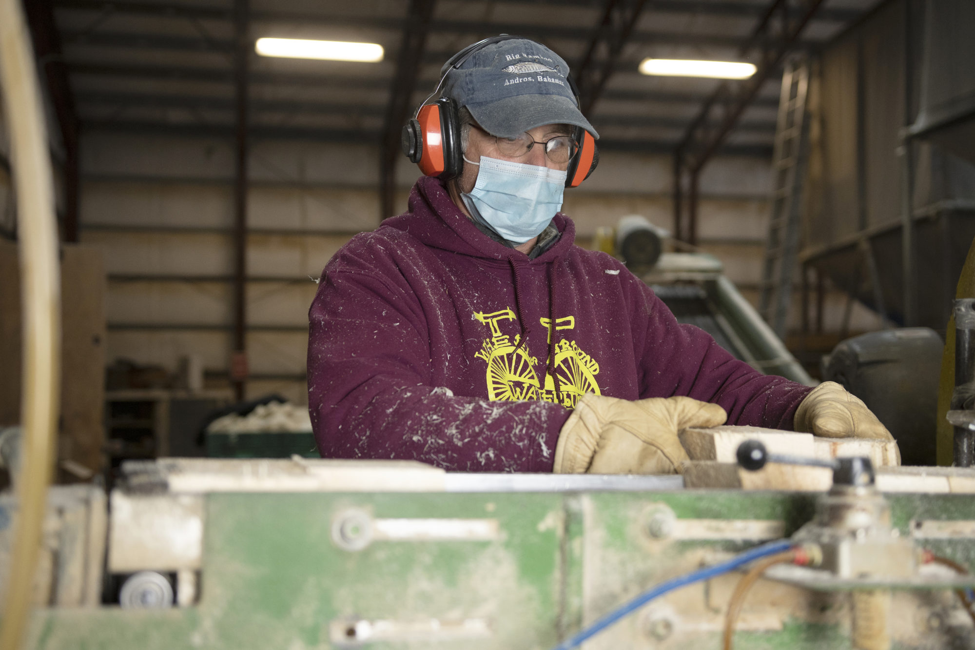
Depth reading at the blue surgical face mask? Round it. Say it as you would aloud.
one hundred eighty-seven centimetres

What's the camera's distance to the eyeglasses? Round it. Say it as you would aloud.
one hundred eighty-six centimetres

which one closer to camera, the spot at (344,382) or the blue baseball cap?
the spot at (344,382)

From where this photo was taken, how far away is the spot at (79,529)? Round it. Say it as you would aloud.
one hundred eight centimetres

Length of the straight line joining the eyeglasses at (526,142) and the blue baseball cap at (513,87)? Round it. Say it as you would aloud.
eleven centimetres

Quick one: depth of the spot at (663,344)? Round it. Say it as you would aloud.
one hundred ninety-three centimetres

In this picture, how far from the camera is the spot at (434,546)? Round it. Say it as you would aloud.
one hundred eleven centimetres

